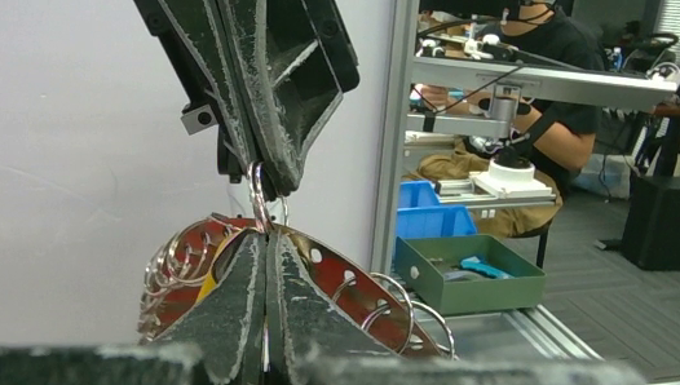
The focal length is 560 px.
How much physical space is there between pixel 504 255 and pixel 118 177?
2.326 ft

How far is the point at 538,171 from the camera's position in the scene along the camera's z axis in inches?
64.13

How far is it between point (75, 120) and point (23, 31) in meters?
0.131

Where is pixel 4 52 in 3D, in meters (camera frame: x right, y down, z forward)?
(-0.437, -0.183, 0.674)

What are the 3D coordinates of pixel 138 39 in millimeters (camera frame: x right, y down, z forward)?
(-270, -206, 717)

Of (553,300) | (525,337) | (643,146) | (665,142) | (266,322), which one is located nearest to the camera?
(266,322)

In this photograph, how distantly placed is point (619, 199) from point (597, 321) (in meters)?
1.706

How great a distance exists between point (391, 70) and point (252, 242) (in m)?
0.708

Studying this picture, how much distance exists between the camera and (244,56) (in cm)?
17.7

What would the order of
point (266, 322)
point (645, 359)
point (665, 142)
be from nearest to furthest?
1. point (266, 322)
2. point (645, 359)
3. point (665, 142)

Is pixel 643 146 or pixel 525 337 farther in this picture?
pixel 643 146

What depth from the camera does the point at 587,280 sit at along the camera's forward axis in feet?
9.003

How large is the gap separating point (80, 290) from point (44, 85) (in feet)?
1.012

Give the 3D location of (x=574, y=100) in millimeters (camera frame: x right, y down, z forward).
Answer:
(366, -147, 923)

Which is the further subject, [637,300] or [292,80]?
[637,300]

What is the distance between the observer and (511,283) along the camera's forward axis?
0.957m

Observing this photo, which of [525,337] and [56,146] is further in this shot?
[525,337]

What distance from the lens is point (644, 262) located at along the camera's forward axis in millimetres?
2901

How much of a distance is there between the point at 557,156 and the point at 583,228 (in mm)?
2016

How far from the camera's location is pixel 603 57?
5.092ft

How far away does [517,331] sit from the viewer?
36.44 inches

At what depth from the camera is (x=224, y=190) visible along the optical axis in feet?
2.689

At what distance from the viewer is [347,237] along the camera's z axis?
2.934 ft
